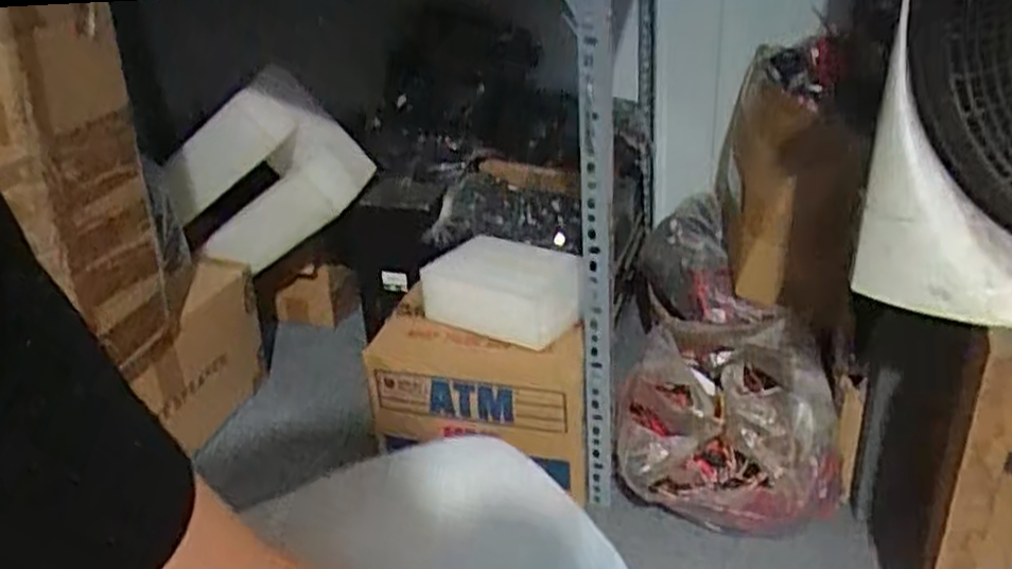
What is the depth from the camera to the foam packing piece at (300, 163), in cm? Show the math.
Opposite edges: (203, 252), (337, 123)
Actual size parallel to the image plane ~ 30.9 cm
Apparent size = sqrt((337 - 203)**2 + (252 - 123)**2) = 186 px
Focal length ~ 850 px
Distance = focal length * actual size / apparent size = 850 * 30.9 / 186 = 141.2 cm
